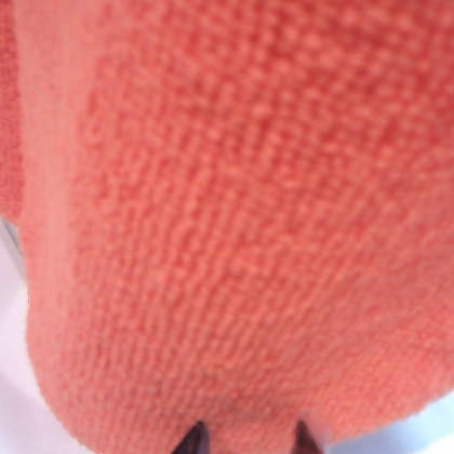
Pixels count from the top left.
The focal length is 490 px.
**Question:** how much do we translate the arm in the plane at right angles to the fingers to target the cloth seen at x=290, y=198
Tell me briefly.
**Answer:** Just 8 mm to the right and 55 mm up.

